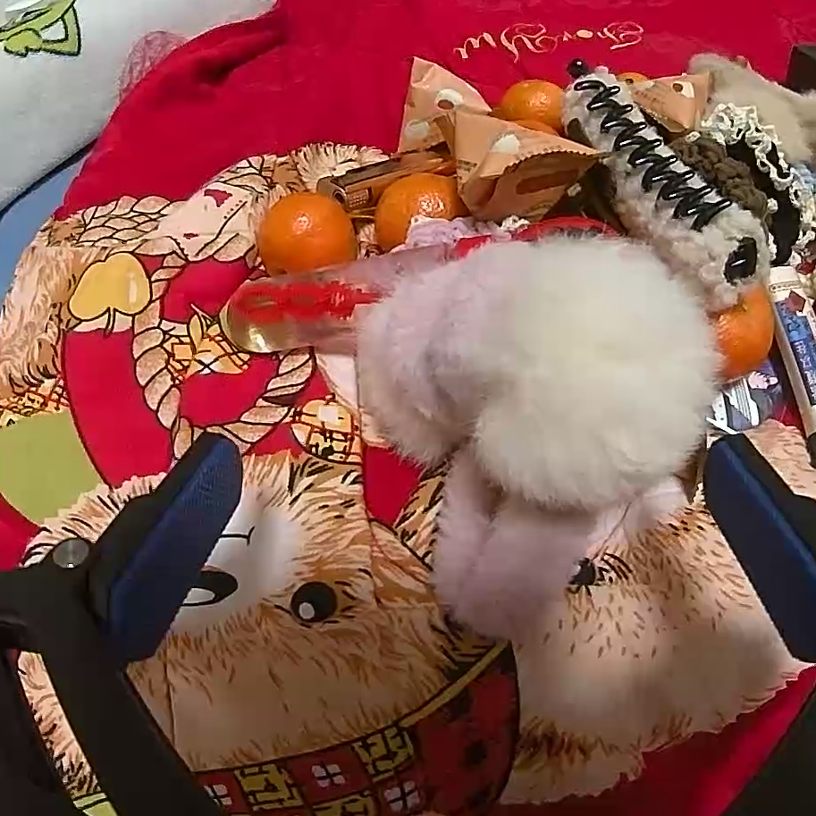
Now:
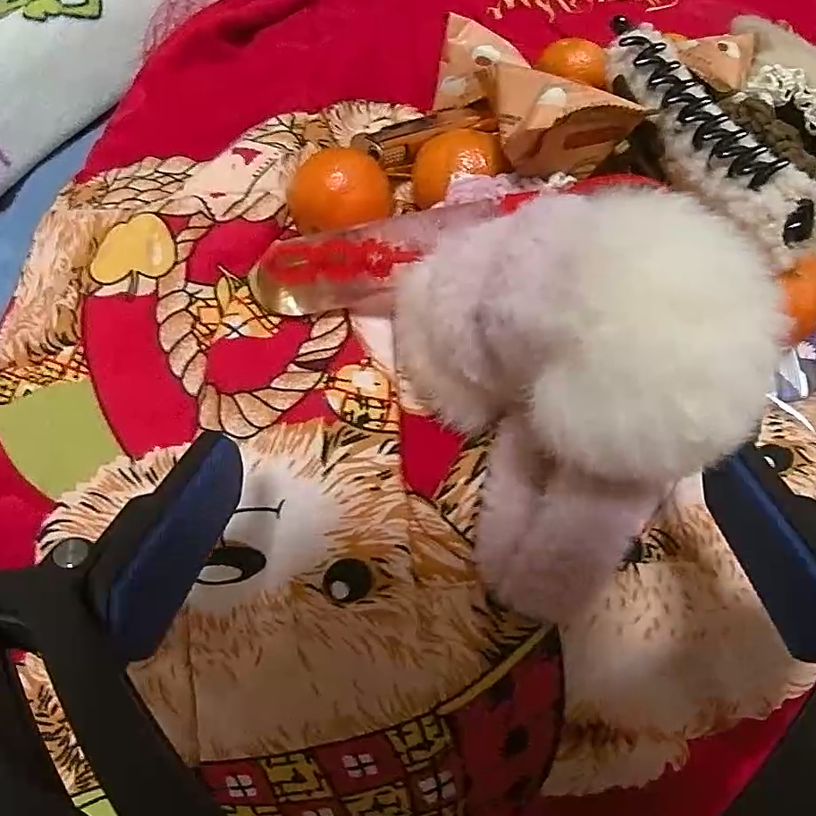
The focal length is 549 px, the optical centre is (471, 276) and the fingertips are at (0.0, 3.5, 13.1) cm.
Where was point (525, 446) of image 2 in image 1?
[475, 477]
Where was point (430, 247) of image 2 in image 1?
[387, 290]
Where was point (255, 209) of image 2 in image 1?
[225, 250]
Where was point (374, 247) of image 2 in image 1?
[337, 288]
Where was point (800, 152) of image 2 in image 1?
[750, 189]
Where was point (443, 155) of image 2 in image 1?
[404, 199]
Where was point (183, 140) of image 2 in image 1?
[158, 180]
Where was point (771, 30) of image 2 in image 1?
[728, 68]
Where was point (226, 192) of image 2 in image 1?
[198, 233]
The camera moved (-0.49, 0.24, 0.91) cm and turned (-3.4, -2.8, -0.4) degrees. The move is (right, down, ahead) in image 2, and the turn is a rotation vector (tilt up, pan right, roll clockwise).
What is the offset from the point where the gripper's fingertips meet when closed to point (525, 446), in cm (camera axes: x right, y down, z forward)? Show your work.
Match in image 1: (475, 477)
Lens distortion: small
With the camera's turn undone = (475, 477) rotated by (3.4, 2.8, 0.4) degrees = (500, 441)
Parallax in x = 500 − 525 = -25 px
Pixels from centre = 500 − 471 = 29 px
Depth = (focal length × move right − pixels from centre × move ahead) / parallax = (549 × (-0.49) − 29 × 0.91) / (-25) = (-269.01 − 26.39) / (-25) = -295.4 / (-25) = 11.8 cm
Right of the camera ≈ 1.2 cm
Down from the camera ≈ 3.8 cm
Offset = (right, down, depth) − fingertips = (1.2, 3.8, 11.8) − (0.0, 3.5, 13.1) = (1.2, 0.3, -1.3) cm
Between the fingers? yes
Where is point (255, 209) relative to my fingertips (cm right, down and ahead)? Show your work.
Match in image 1: (225, 250)
Lens distortion: too large to triangulate
Depth ≈ 19.0 cm
Right of the camera ≈ -8.0 cm
Down from the camera ≈ -2.5 cm
Offset = (right, down, depth) − fingertips = (-8.0, -2.5, 19.0) − (0.0, 3.5, 13.1) = (-8.0, -6.0, 5.9) cm
Between the fingers? no
